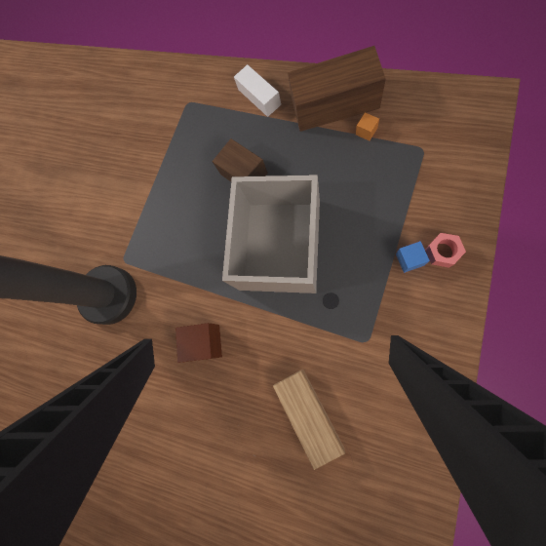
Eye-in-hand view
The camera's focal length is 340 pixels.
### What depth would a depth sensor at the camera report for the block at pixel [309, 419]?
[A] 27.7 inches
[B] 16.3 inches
B

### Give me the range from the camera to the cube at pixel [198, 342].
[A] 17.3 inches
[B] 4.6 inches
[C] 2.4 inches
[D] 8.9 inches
A

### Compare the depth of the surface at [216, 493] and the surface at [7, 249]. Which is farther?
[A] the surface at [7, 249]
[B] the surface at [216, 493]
A

